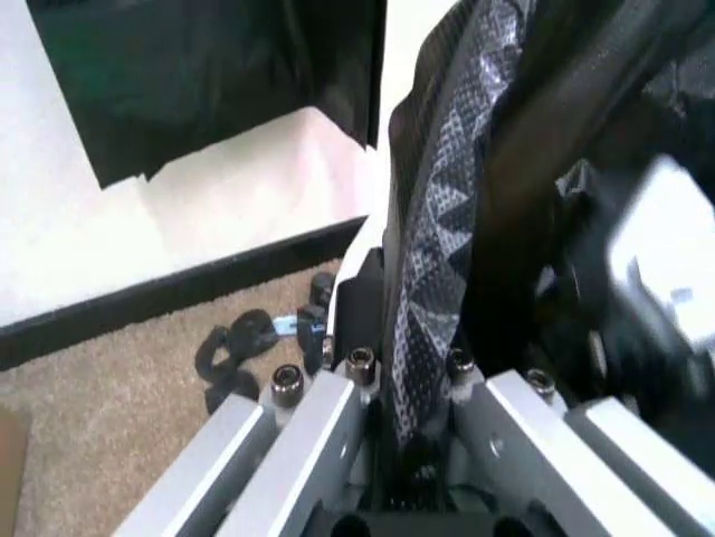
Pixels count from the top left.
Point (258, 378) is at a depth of 47.5 cm.
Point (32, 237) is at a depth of 38.3 cm.
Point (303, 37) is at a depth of 36.2 cm.
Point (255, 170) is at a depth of 45.6 cm.
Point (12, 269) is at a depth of 39.2 cm.
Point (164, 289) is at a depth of 49.2 cm.
